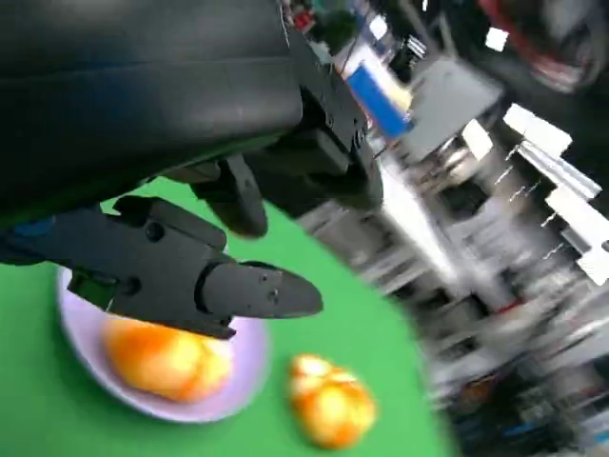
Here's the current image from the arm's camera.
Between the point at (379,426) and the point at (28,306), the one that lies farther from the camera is the point at (379,426).
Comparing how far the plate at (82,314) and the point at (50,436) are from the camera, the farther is the plate at (82,314).
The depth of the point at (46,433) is 212 mm.
